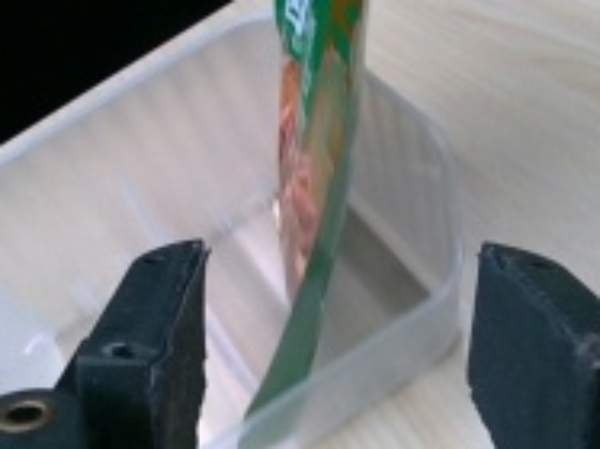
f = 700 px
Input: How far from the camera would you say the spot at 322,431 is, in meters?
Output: 0.257 meters
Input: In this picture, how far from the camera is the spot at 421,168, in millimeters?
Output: 242 millimeters
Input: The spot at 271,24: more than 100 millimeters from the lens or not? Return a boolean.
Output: true
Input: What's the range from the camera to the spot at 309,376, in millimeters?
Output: 223 millimeters
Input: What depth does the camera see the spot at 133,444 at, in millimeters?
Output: 70 millimeters
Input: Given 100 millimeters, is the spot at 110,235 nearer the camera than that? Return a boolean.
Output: false
